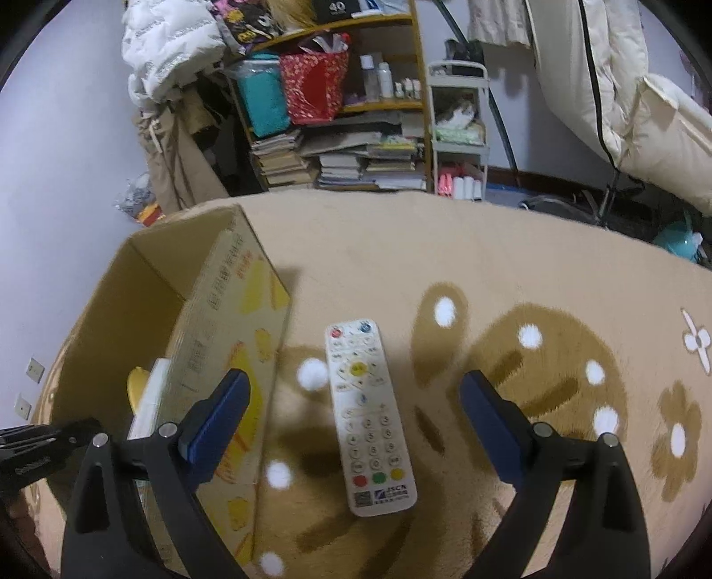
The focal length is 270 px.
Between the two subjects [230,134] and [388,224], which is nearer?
[388,224]

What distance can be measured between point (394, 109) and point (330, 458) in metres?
1.00

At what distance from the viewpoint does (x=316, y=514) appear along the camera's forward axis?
0.14 meters

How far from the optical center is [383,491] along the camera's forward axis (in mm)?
139

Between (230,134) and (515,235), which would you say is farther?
(230,134)

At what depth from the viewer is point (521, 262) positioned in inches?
9.64

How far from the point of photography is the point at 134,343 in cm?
19.6

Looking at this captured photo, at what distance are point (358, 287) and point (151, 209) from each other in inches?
46.15

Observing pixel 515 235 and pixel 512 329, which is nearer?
pixel 512 329

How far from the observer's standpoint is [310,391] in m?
0.20

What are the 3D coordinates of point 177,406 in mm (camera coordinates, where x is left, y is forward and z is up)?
(80, 99, -50)

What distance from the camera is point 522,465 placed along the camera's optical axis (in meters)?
0.06

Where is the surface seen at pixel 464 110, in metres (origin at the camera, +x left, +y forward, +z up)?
(-0.368, 0.712, 0.621)

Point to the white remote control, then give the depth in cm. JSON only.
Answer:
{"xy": [367, 414], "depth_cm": 17.8}

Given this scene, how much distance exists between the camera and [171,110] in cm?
69.2

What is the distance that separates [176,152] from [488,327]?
3.916 feet

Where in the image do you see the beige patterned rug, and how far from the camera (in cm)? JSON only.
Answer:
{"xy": [445, 249], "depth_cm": 27.3}

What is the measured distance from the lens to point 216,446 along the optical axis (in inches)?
2.86

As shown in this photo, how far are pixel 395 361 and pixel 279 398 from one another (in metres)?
0.10
